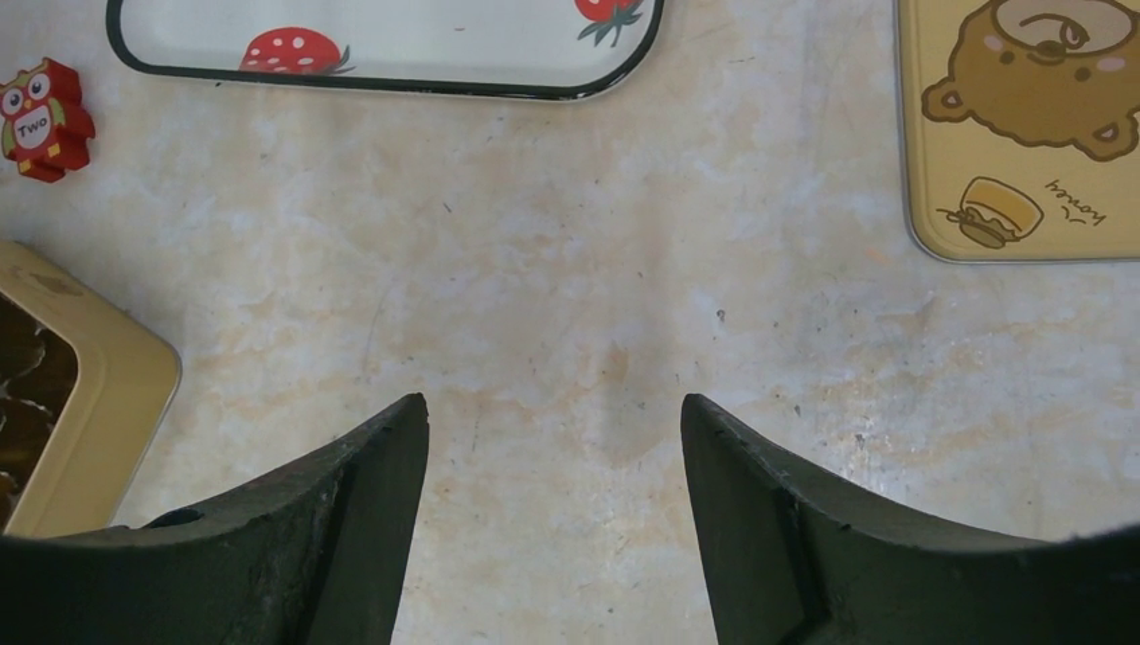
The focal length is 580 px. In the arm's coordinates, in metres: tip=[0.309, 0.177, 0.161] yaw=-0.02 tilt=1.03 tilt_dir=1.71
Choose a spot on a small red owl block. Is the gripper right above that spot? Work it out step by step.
Small red owl block: pixel (49, 126)
Where the gripper would land: (633, 409)
Gap right in the image ≈ -0.371 m
Gap up in the image ≈ 0.177 m
Image right, in the arm's axes = (cos(yaw), sin(yaw)) = (cos(-0.02), sin(-0.02)) = (1.000, -0.020)
Image up, in the arm's axes = (-sin(yaw), cos(yaw)) = (0.020, 1.000)
Move = gap right × image right + gap up × image up = -0.371 × (1.000, -0.020) + 0.177 × (0.020, 1.000) = (-0.367, 0.184) m
Target = tip + move = (0.309, 0.177) + (-0.367, 0.184) = (-0.058, 0.361) m
Distance to move = √((-0.367)² + 0.184²) = 0.411 m
Lined up (within 0.02 m)? 0.411 ≥ 0.02, so no
